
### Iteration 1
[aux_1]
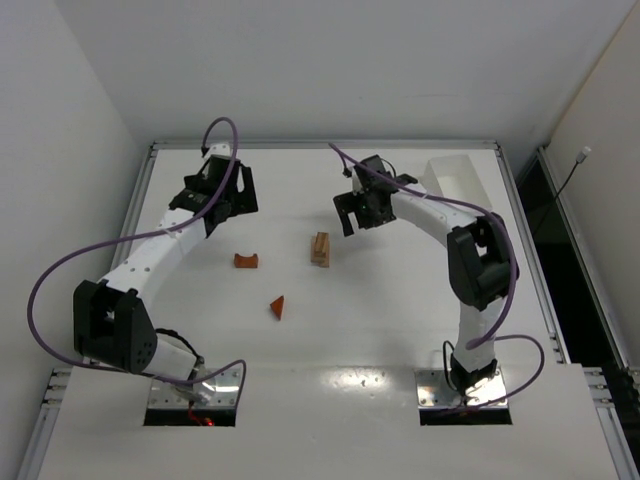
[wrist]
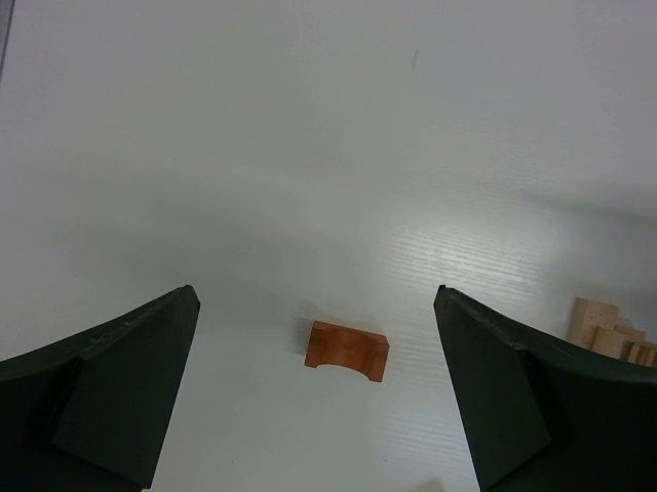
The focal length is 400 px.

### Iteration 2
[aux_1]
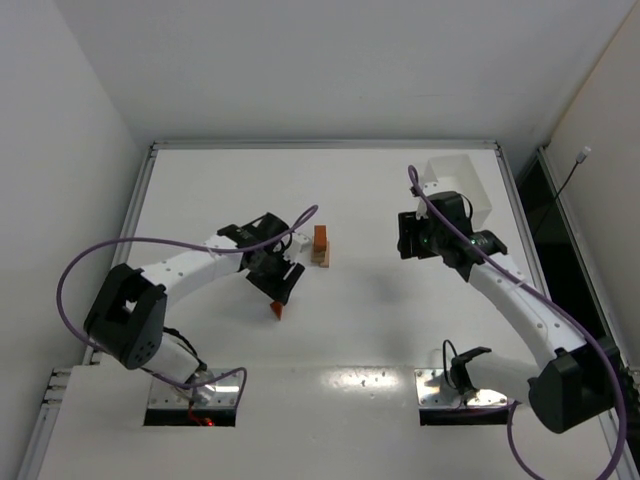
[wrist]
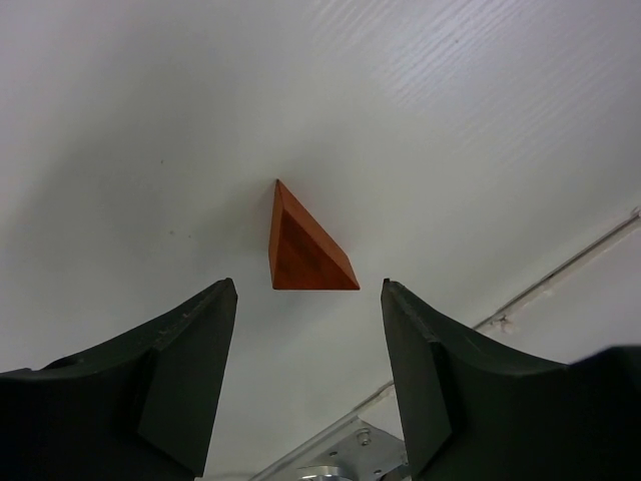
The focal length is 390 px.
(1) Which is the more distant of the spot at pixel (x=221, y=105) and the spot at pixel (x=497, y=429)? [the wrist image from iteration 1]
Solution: I think the spot at pixel (x=221, y=105).
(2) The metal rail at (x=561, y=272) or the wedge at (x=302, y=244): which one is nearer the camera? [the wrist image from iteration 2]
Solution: Closer: the wedge
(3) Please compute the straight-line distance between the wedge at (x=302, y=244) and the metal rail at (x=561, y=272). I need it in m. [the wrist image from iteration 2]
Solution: approx 0.178 m
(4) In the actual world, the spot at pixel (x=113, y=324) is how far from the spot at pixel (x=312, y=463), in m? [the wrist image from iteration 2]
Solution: About 0.192 m apart.
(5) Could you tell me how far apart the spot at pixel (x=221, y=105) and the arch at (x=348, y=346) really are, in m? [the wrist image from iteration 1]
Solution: About 0.219 m.
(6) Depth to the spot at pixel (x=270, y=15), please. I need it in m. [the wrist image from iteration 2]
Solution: Maybe 0.141 m.
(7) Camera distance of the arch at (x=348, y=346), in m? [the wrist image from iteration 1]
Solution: The depth is 0.310 m.
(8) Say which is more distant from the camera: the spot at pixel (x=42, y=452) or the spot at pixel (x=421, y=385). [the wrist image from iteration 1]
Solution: The farther one is the spot at pixel (x=421, y=385).
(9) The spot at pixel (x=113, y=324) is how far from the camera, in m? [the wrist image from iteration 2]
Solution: It's about 0.206 m away.
